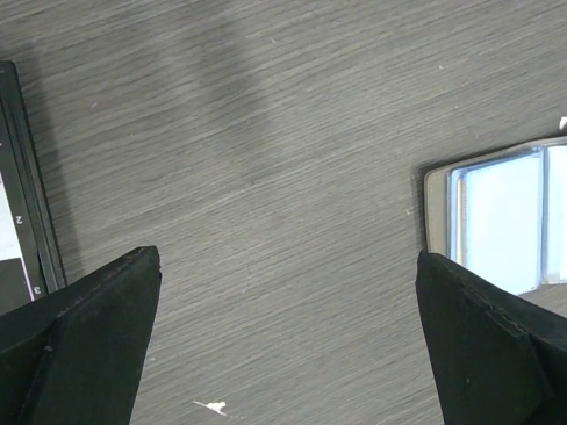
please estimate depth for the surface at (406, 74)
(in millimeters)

roughly 273 mm

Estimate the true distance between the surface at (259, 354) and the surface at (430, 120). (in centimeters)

roughly 17.3 cm

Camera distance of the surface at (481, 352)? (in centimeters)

roughly 9.8 cm

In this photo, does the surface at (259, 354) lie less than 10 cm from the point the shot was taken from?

nope

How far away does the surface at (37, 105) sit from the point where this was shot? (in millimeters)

roughly 233 mm

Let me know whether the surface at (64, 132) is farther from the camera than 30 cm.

nope

